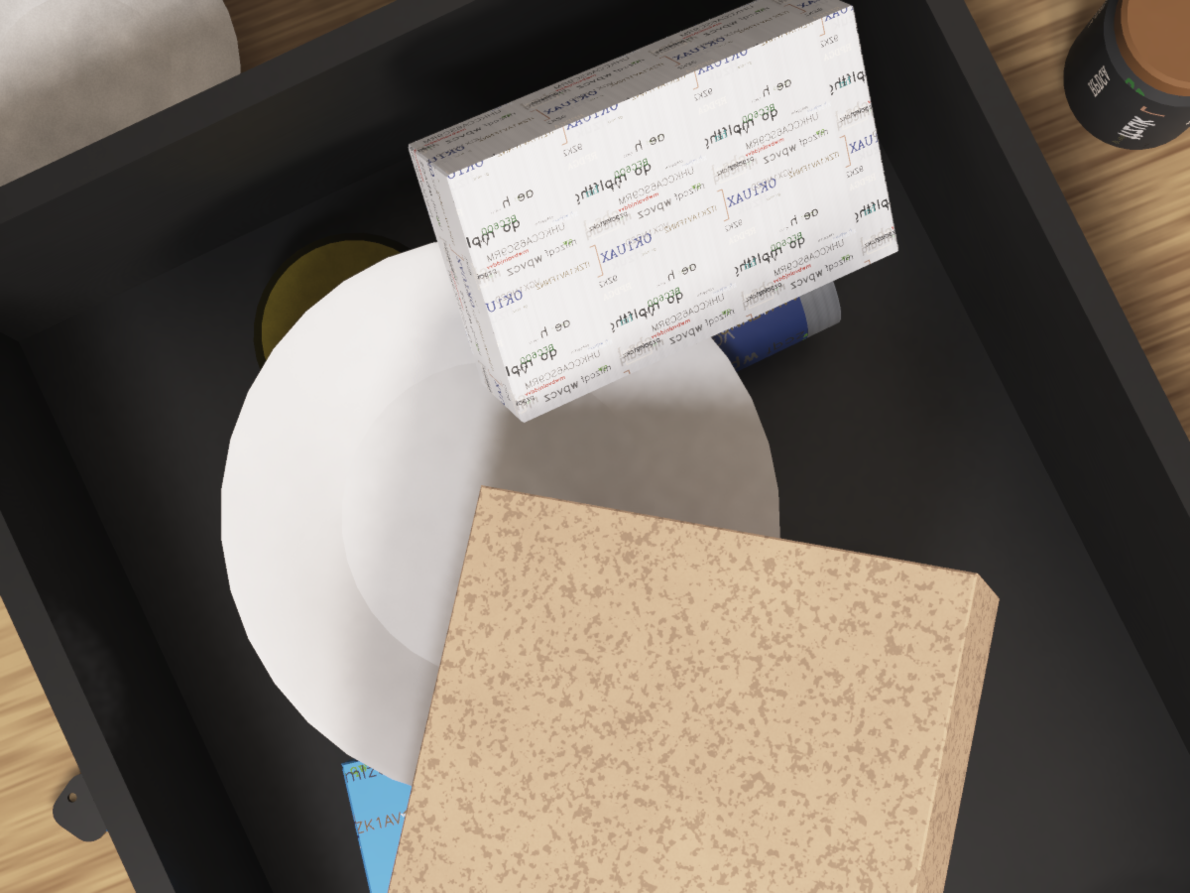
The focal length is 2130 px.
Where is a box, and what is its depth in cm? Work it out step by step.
Location: (658, 198)
Opposite edges: (452, 288), (873, 114)
Size in pixels = sqrt((873 - 452)^2 + (288 - 114)^2) = 456 px
True size: about 16.9 cm
Distance = focal length * true size / size in pixels = 2130 * 16.9 / 456 = 78.9 cm
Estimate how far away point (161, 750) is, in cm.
82.0
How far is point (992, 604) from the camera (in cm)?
73.9
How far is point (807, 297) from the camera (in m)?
0.854
